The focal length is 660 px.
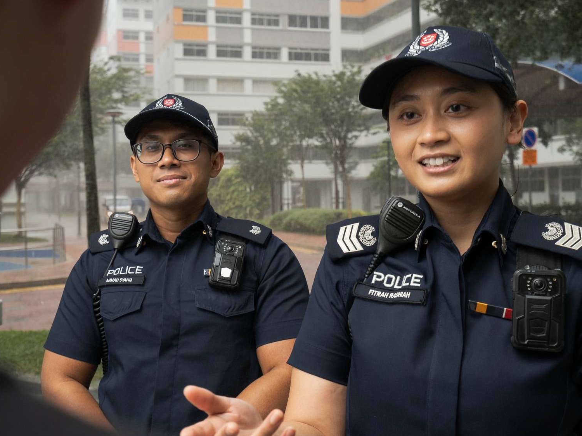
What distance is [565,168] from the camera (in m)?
8.64

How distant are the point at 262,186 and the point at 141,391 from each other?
5441 mm

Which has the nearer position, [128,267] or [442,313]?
[442,313]

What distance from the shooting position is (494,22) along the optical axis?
643 cm

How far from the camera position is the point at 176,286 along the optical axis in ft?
8.09

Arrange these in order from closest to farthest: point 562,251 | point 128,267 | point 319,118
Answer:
point 562,251 < point 128,267 < point 319,118

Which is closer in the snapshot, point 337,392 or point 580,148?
point 337,392

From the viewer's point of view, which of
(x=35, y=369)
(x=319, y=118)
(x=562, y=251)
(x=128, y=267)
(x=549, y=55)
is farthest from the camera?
(x=319, y=118)

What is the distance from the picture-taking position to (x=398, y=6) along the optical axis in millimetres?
8320

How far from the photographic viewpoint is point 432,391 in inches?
57.5

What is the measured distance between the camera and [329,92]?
803 cm

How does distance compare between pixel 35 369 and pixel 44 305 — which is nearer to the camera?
pixel 35 369

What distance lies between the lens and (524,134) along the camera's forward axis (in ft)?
27.0

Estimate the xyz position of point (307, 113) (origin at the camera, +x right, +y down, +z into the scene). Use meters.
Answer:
(0.21, -1.27, 8.08)

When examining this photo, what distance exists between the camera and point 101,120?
26.1 feet

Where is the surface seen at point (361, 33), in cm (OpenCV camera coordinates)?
(87, -230, 826)

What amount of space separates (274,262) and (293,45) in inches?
238

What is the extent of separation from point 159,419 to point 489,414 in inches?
50.9

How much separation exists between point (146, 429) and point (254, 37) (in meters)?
6.66

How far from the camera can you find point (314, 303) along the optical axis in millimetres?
1687

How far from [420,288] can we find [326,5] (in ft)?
23.5

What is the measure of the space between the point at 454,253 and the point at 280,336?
954 millimetres

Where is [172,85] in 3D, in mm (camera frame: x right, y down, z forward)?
(-1458, -1633, 8175)
